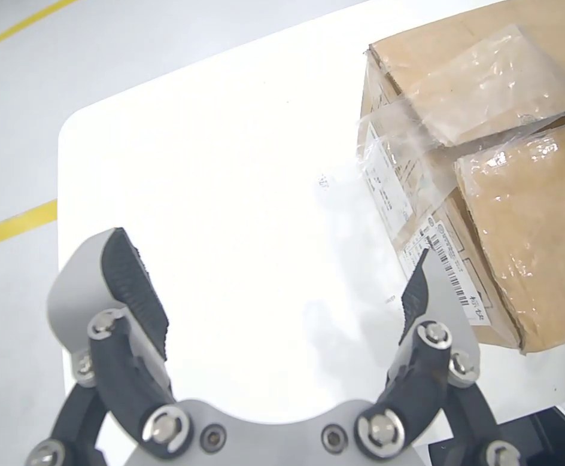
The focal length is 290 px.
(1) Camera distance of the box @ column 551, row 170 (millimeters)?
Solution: Close to 172 mm.
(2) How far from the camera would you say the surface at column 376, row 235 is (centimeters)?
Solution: Estimated at 34.9 cm.
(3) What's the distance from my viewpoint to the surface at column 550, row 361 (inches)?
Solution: Somewhere near 11.1 in.
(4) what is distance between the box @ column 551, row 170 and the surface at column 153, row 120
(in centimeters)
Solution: It's about 49.3 cm.
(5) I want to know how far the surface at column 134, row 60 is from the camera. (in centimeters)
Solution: Roughly 136.6 cm from the viewpoint.
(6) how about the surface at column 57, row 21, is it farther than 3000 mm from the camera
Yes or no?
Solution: no
